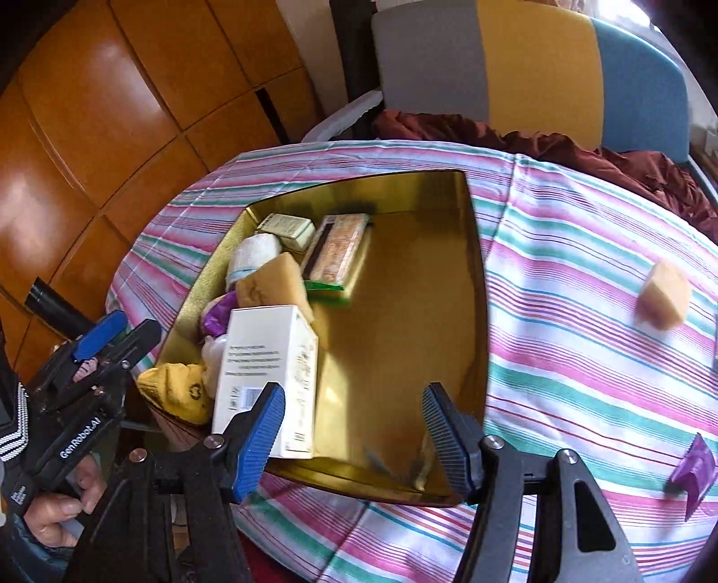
Do you have the white box in sight? True or false?
=> true
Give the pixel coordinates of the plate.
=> There isn't a plate in this view.
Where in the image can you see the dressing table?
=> I don't see the dressing table anywhere in the frame.
